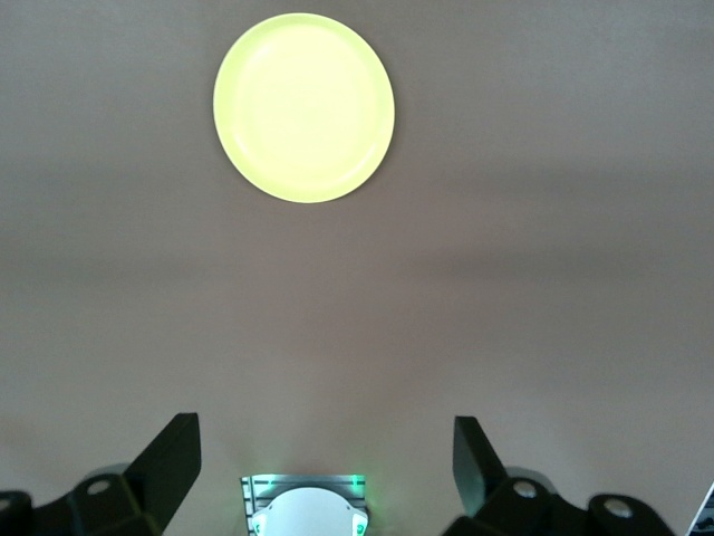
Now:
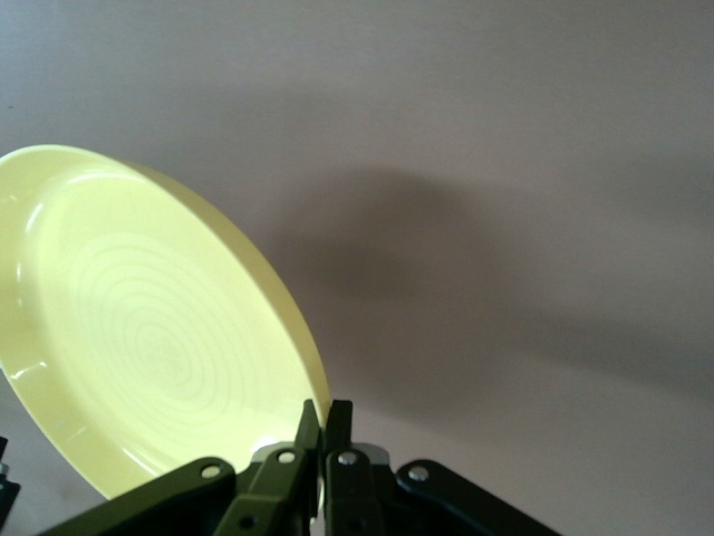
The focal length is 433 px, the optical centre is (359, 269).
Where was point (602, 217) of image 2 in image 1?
[404, 34]
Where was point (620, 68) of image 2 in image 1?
out of view
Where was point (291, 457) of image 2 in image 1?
on the gripper
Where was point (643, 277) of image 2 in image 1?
[431, 66]
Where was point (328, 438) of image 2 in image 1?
on the gripper
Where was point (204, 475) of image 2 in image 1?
on the gripper
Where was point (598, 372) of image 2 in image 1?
[423, 133]
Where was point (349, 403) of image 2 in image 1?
on the gripper
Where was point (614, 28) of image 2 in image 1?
out of view
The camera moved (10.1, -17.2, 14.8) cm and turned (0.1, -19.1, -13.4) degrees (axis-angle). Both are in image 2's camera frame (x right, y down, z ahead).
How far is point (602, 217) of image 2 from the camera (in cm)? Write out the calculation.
Same point in image 1: (404, 34)
Lens distortion: small
With the camera's turn undone = (404, 34) rotated by (-0.1, 19.1, 13.4) degrees = (623, 43)
Shift in y = 43 - 217 = -174 px
Pixels from centre = 43 - 269 = -226 px
Depth = (focal length * move down - pixels from centre * move ahead) / shift = (433 * (-17.2) - (-226) * 14.8) / (-174) = (-7447.6 - (-3344.8)) / (-174) = -4102.8 / (-174) = 23.6 cm
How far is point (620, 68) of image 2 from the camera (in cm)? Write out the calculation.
Same point in image 1: out of view, so can't triangulate
Depth ≈ 20.8 cm
